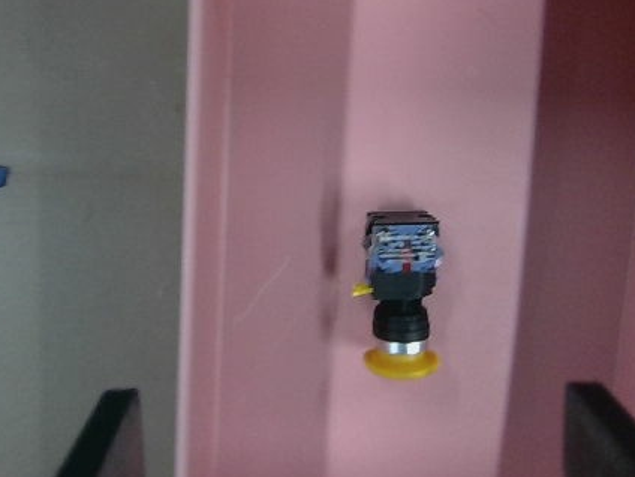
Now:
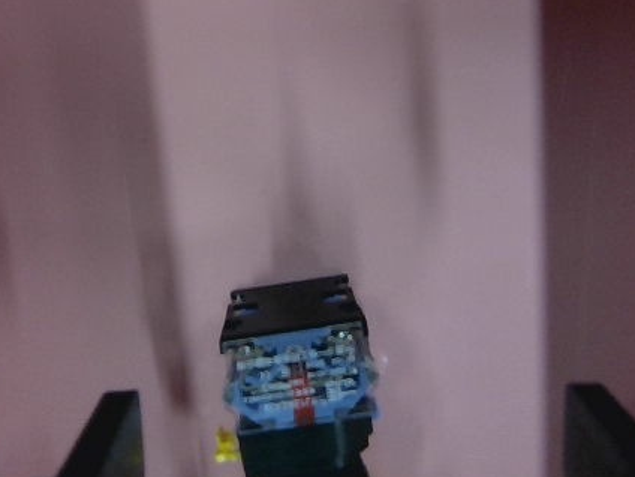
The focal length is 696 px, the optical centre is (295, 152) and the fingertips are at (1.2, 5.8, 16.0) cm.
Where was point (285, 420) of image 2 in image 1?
[397, 269]
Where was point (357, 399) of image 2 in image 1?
[432, 264]
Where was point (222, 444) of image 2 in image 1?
[357, 287]
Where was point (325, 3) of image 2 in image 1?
[436, 75]
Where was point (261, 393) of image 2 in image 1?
[387, 253]
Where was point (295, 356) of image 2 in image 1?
[407, 237]
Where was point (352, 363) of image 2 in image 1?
[433, 244]
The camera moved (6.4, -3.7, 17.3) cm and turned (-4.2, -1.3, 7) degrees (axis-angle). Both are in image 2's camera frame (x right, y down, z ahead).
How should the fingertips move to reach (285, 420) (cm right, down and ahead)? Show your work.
Same point in image 1: (397, 269)
Lens distortion: small
Without the rotation = (397, 269) rotated by (4.2, 1.3, -7) degrees = (423, 203)
Shift in y = 203 - 420 = -217 px
Pixels from centre = 203 - 152 = 51 px
Depth = (focal length × move down - pixels from centre × move ahead) / shift = (696 × (-3.7) - 51 × 17.3) / (-217) = (-2575.2 - 882.3) / (-217) = -3457.5 / (-217) = 15.9 cm
Right of the camera = (x - centre x) × depth / focal length = (285 - 295) × 15.9 / 696 = -0.2 cm
Down from the camera = (y - centre y) × depth / focal length = (420 - 152) × 15.9 / 696 = 6.1 cm
From the fingertips = (right, down, depth) - fingertips = (-0.2, 6.1, 15.9) - (1.2, 5.8, 16.0) = (-1.4, 0.3, -0.1) cm
Would the fingertips close on that exact spot? yes
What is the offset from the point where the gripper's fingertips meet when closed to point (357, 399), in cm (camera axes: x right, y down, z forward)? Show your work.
Same point in image 1: (432, 264)
Lens distortion: small
Without the rotation = (432, 264) rotated by (4.2, 1.3, -7) degrees = (457, 194)
Shift in y = 194 - 399 = -205 px
Pixels from centre = 194 - 152 = 42 px
Depth = (focal length × move down - pixels from centre × move ahead) / shift = (696 × (-3.7) - 42 × 17.3) / (-205) = (-2575.2 - 726.6) / (-205) = -3301.8 / (-205) = 16.1 cm
Right of the camera = (x - centre x) × depth / focal length = (357 - 295) × 16.1 / 696 = 1.4 cm
Down from the camera = (y - centre y) × depth / focal length = (399 - 152) × 16.1 / 696 = 5.7 cm
From the fingertips = (right, down, depth) - fingertips = (1.4, 5.7, 16.1) - (1.2, 5.8, 16.0) = (0.2, -0.1, 0.1) cm
Would the fingertips close on that exact spot? yes
